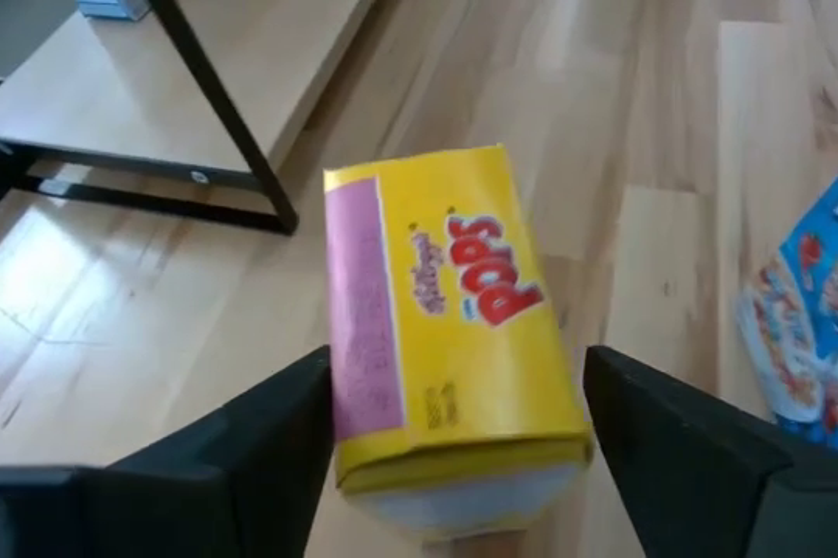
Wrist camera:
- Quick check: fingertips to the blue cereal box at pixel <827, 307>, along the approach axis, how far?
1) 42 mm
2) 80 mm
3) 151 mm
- 1) 42 mm
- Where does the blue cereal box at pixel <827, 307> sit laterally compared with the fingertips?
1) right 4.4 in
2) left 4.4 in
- 1) right 4.4 in
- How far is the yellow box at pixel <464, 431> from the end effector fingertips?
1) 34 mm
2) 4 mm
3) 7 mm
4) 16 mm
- 1) 34 mm
